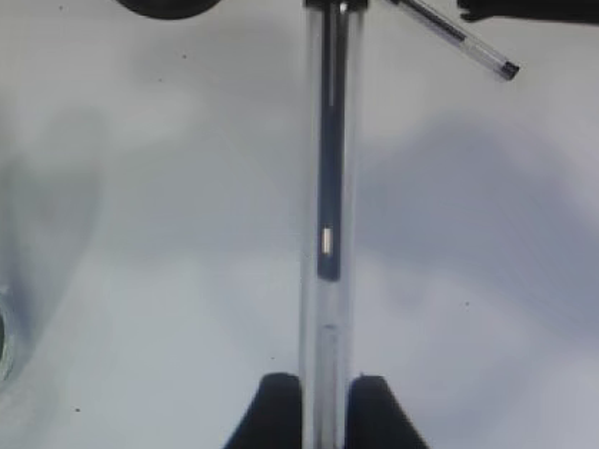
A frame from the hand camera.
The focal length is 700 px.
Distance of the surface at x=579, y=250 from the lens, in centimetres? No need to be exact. 38 centimetres
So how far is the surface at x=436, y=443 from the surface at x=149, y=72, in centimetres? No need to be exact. 25 centimetres
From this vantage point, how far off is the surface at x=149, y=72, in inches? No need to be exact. 16 inches
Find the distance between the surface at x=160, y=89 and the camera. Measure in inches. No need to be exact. 16 inches
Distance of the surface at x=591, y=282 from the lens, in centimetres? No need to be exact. 37 centimetres
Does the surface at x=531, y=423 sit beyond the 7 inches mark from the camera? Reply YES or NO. YES
